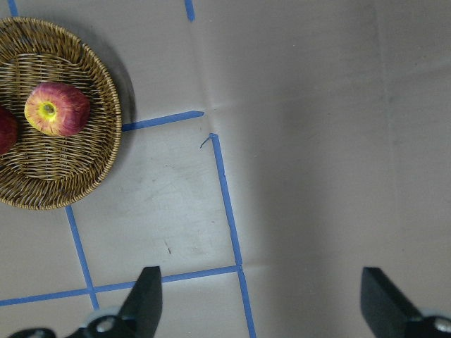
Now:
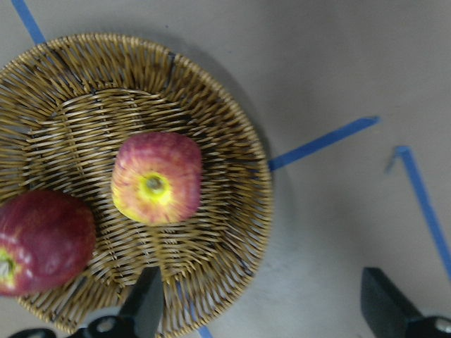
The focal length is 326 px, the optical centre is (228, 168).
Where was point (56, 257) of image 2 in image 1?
out of view
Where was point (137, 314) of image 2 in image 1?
on the gripper
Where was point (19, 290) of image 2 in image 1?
out of view
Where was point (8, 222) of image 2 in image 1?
out of view
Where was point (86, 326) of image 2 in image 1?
on the gripper
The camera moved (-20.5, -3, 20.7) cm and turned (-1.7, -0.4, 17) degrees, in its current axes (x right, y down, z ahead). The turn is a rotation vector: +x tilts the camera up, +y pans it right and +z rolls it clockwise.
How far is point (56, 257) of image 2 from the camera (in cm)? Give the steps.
Match in image 1: out of view, so can't triangulate
Depth ≈ 21.0 cm
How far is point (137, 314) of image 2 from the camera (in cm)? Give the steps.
Match in image 1: it moves with the camera, so can't triangulate
Depth ≈ 11.3 cm
